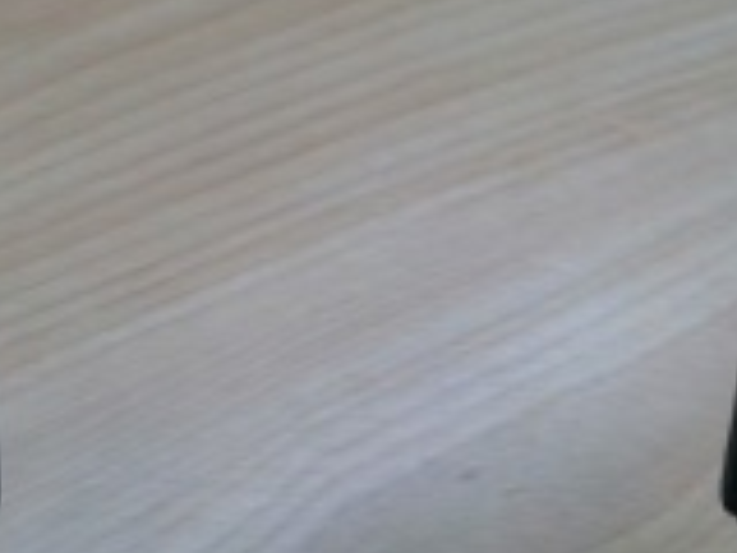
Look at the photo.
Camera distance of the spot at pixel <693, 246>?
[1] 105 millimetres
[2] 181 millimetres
[2] 181 millimetres
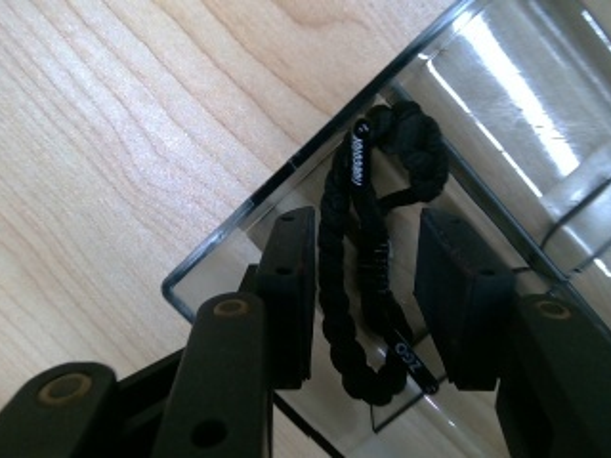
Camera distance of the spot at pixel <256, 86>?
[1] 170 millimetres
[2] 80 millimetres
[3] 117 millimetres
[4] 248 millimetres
[3] 117 millimetres
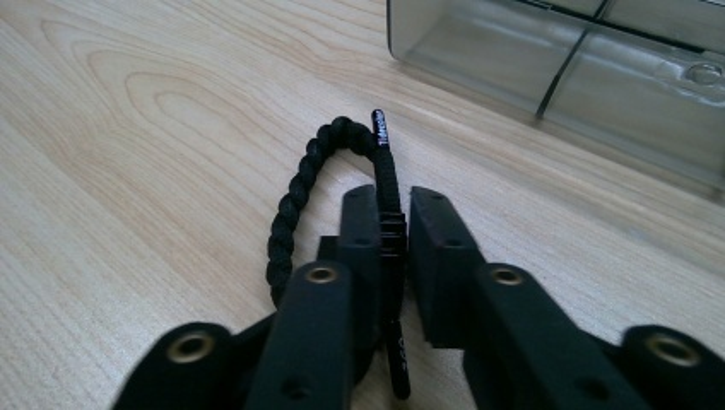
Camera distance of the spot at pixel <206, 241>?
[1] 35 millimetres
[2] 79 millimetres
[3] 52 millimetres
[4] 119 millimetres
[4] 119 millimetres
